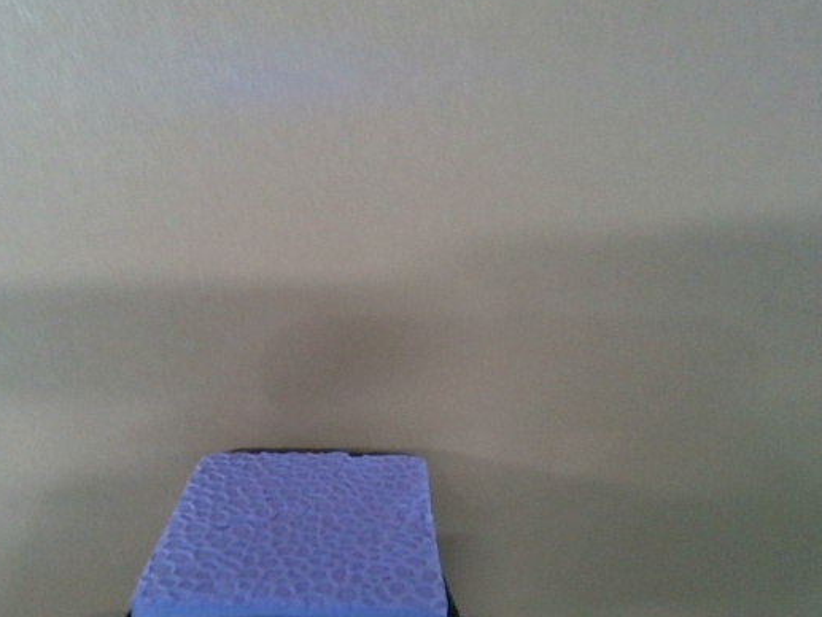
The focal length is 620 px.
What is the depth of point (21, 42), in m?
0.14
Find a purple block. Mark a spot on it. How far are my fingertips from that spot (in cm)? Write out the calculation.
Where the fingertips would meet: pixel (304, 602), depth ≈ 16.4 cm
Purple block: pixel (291, 605), depth ≈ 10.6 cm
Forward = object depth - fingertip depth = 10.6 - 16.4 = -5.8 cm
Right of the fingertips ≈ 0.1 cm
Down from the fingertips ≈ -2.1 cm
Straight-line distance = √(forward² + right² + down²) = √((-5.8)² + 0.1² + (-2.1)²) = 6.2 cm
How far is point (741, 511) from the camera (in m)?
0.17
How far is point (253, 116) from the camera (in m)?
0.14
